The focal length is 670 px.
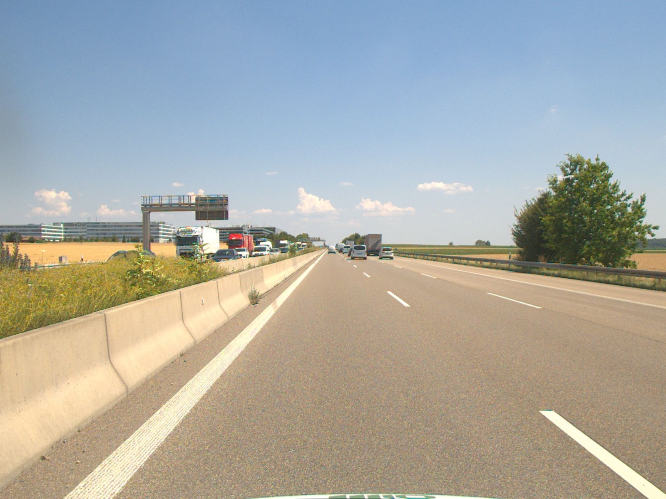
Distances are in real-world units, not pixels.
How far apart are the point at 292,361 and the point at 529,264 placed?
40.3 m

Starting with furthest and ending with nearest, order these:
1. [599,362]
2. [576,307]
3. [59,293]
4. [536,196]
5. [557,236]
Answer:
[536,196], [557,236], [576,307], [599,362], [59,293]

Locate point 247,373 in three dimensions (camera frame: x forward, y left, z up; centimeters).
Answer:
(826, 104, -144)

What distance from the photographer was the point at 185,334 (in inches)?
394

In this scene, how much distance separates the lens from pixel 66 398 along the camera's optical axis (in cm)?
560

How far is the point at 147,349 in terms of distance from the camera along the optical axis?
8120 mm

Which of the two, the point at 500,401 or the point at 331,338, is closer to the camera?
the point at 500,401

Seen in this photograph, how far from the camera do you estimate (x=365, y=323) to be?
44.8 feet

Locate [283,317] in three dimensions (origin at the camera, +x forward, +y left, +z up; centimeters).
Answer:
(1464, 108, -142)

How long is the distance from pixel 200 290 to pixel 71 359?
612cm

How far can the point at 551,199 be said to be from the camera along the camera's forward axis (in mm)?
49133

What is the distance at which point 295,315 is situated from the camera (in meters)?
15.2

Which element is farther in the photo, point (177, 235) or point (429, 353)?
point (177, 235)

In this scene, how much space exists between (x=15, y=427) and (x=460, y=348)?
279 inches

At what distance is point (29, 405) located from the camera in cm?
500

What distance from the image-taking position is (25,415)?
4871mm

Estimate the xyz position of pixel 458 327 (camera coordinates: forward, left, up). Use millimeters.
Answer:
(13069, -2440, -1459)

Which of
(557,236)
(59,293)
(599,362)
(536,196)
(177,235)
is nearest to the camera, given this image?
(59,293)

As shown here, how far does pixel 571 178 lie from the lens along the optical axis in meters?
47.1

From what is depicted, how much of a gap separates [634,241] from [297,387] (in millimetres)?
43470

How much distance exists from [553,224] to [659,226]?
7.11 metres

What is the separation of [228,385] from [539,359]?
14.7 feet

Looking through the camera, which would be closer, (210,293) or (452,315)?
(210,293)
